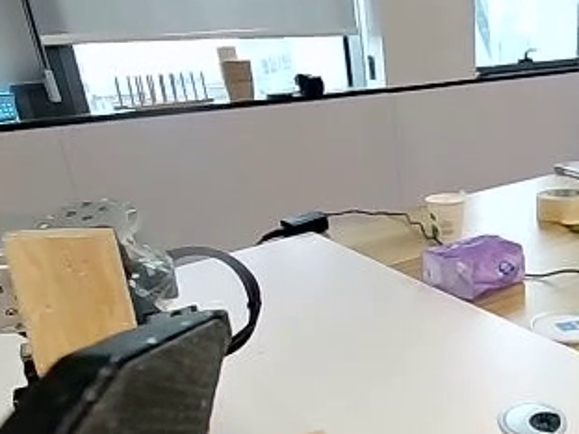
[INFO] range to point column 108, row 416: 67 mm
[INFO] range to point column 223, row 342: 102 mm
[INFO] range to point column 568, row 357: 538 mm
